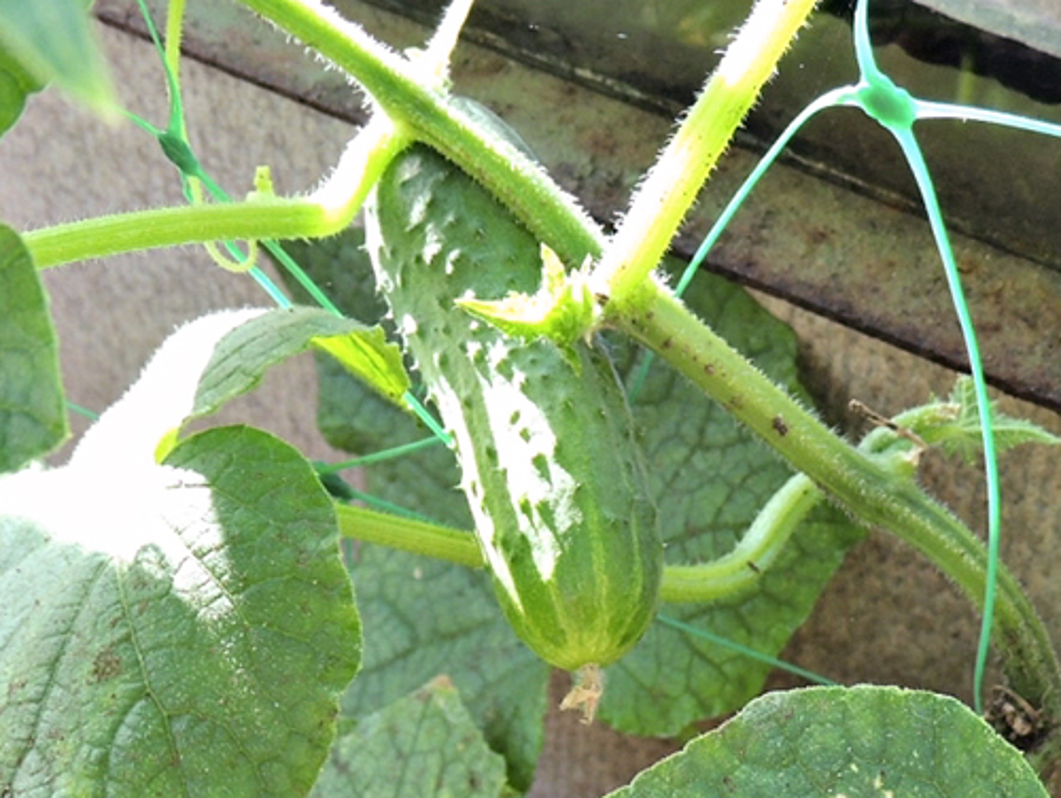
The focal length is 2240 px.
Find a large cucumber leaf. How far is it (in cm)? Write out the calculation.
Pixel: (684, 487)
Edges: (323, 402), (815, 597)
Span in the image = √((815 − 323)² + (597 − 402)²) = 529 px
Actual span ≈ 13.3 cm
Depth = focal length × actual span / span in the image = 2240 × 13.3 / 529 = 56.3 cm
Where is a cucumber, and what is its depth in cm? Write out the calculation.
Pixel: (518, 421)
Edges: (404, 153), (620, 654)
Span in the image = √((620 − 404)² + (654 − 153)²) = 546 px
Actual span ≈ 10.5 cm
Depth = focal length × actual span / span in the image = 2240 × 10.5 / 546 = 43.1 cm
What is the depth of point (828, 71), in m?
0.497
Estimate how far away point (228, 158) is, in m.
0.631
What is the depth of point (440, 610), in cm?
58.6
